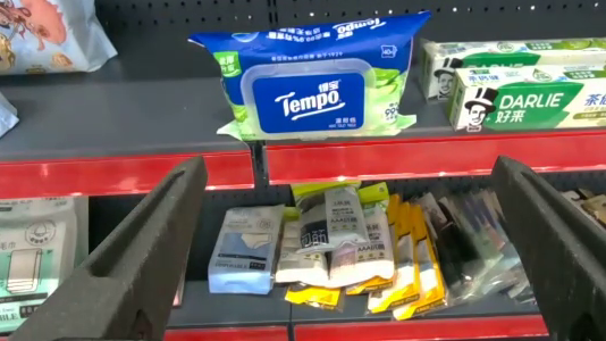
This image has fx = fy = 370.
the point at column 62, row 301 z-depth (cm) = 7.6
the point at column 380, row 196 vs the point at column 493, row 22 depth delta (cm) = 18.5
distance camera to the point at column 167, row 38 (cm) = 59.3
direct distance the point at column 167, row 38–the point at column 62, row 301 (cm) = 58.8
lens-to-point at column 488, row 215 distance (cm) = 71.9
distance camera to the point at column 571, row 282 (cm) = 8.5
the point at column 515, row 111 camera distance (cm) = 35.2
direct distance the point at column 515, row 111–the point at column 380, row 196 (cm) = 41.7
